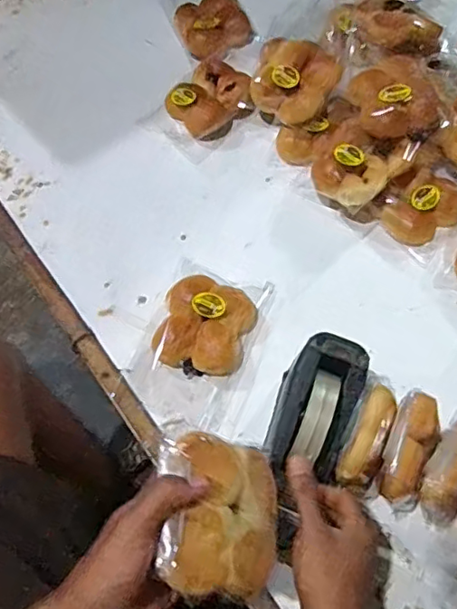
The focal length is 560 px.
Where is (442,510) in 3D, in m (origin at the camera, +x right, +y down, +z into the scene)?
(0.196, 0.188, 0.517)

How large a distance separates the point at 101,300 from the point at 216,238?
16.9cm

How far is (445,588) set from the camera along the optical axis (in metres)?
0.577

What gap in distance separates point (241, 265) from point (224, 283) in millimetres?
34

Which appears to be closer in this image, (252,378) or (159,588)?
(159,588)

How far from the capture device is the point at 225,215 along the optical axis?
0.763m

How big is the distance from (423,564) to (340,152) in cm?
48.0

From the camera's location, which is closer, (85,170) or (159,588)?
(159,588)

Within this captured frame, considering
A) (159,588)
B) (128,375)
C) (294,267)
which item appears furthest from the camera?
(294,267)

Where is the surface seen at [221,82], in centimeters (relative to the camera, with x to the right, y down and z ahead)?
(-1.0, -32.8, 82.3)

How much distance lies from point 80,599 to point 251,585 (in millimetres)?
123

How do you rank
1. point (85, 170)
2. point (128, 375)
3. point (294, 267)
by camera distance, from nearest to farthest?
point (128, 375) → point (294, 267) → point (85, 170)

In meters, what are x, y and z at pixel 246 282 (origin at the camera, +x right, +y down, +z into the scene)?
(0.024, -0.028, 0.719)

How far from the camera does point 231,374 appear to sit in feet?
2.200

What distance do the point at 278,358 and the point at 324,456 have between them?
163 millimetres

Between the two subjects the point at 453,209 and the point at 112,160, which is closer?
the point at 453,209

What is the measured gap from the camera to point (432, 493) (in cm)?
51.4

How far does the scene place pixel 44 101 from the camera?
848 millimetres

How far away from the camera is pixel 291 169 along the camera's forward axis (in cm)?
77.7

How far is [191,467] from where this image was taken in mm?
401

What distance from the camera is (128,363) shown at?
2.195 ft

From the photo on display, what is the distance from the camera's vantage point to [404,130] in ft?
2.323

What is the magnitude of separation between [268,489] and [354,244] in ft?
1.289
